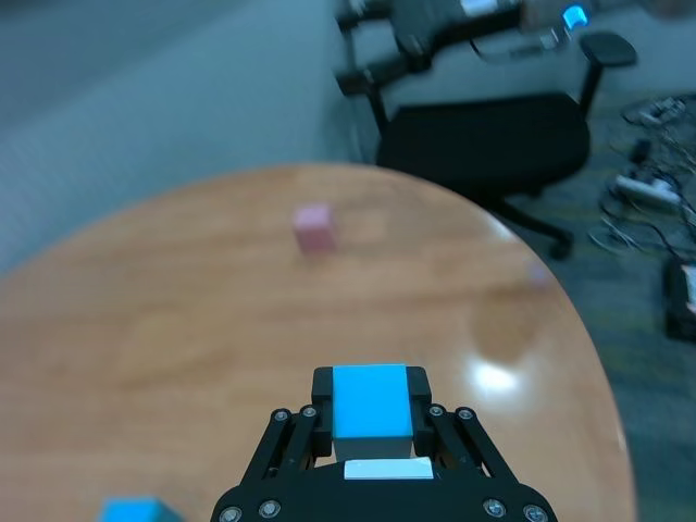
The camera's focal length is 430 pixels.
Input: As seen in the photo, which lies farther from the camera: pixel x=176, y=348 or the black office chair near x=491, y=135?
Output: the black office chair near x=491, y=135
